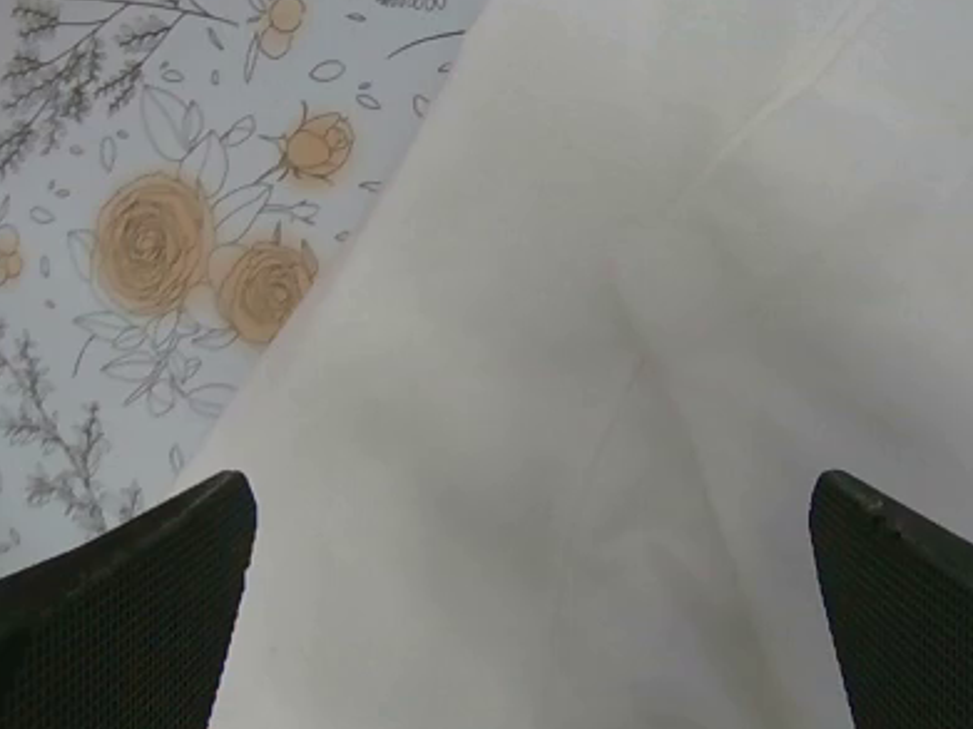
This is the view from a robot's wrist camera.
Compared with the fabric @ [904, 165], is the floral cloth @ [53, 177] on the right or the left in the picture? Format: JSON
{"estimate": "left"}
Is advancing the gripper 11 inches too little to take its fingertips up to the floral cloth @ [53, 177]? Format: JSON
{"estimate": false}
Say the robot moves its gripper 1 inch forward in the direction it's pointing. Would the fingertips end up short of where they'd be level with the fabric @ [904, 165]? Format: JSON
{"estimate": true}
